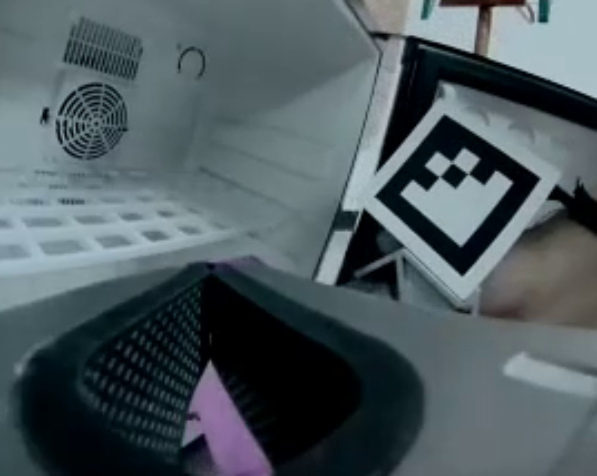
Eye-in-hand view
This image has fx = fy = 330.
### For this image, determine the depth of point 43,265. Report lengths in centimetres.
About 14.1 centimetres.

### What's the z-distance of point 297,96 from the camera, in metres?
About 0.357 metres.

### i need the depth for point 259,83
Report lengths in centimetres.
About 36.9 centimetres.

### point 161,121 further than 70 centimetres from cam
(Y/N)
N.

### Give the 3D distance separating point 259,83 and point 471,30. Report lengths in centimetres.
About 123.8 centimetres.

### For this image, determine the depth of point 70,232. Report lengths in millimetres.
About 178 millimetres.

